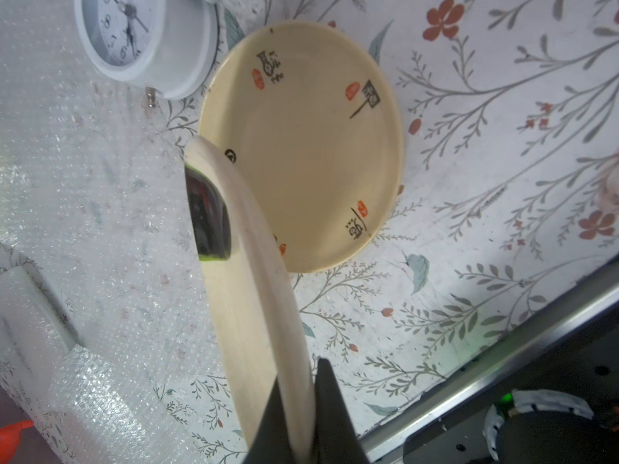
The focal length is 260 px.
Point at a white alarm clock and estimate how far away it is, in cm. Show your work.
Pixel: (137, 28)
Opposite edges: (84, 49), (215, 49)
Apparent size = 215 - 84 = 131 px
Actual size ≈ 8.8 cm
Depth = focal length * actual size / apparent size = 260 * 8.8 / 131 = 17.5 cm
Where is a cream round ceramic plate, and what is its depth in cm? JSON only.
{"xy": [299, 115], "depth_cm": 18.0}
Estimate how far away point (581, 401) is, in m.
0.144
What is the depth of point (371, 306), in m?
0.197
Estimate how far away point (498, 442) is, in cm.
16.4
